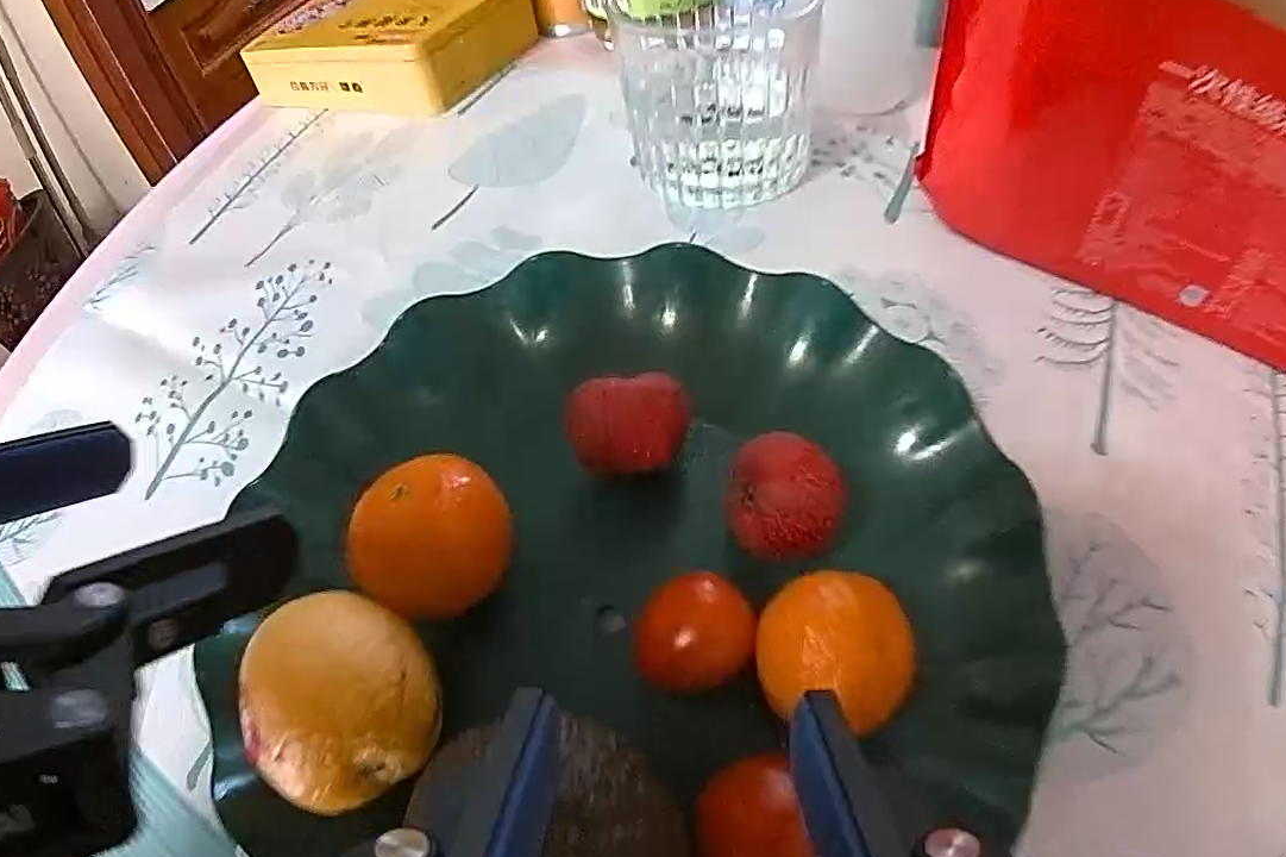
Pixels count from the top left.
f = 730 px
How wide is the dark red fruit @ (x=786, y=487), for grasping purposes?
31 mm
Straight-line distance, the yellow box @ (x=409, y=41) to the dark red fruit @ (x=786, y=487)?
316 mm
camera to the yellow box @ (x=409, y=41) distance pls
301 mm
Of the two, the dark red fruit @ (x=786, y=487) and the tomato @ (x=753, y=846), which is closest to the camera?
the tomato
